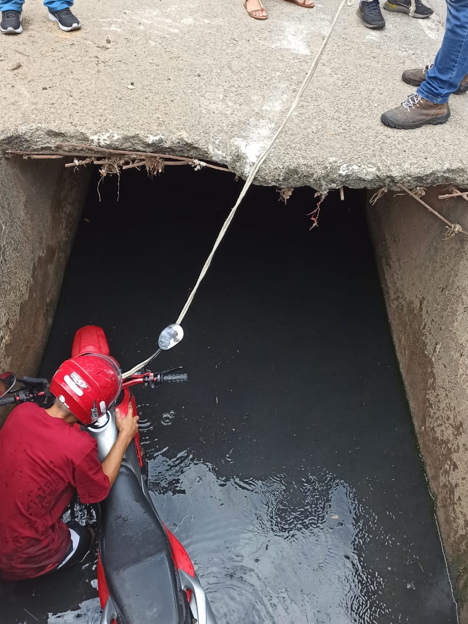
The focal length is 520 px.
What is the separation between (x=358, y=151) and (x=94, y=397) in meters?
2.10

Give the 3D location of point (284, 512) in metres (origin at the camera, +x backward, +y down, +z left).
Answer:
(-3.52, 1.34, -0.34)

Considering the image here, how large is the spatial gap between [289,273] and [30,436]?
3.07 meters

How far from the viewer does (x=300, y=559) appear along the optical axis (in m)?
3.33

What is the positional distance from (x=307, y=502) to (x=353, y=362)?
1.25 m

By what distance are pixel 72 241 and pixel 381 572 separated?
374 cm

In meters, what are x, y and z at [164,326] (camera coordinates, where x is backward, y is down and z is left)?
(-4.41, 0.12, 0.60)

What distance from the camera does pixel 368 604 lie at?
10.5 feet

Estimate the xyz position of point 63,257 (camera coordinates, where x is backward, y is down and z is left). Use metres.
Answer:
(-4.64, -0.49, 1.55)

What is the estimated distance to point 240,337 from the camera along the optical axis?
443 cm

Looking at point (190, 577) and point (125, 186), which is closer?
point (190, 577)

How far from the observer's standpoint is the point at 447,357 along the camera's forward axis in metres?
3.52

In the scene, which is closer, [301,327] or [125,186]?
[301,327]

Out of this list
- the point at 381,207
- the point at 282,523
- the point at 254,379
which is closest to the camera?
the point at 282,523

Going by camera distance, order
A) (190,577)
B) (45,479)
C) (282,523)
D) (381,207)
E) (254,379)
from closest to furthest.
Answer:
1. (45,479)
2. (190,577)
3. (282,523)
4. (254,379)
5. (381,207)

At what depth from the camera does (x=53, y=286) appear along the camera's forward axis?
14.3ft

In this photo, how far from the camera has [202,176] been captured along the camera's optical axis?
5834 mm

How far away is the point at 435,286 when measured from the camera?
377cm

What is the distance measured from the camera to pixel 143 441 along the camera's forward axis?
3746 millimetres

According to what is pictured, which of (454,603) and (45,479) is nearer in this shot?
(45,479)

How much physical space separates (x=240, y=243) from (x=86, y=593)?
3280 mm

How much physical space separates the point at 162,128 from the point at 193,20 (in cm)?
151

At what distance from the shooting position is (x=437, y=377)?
3.63 meters
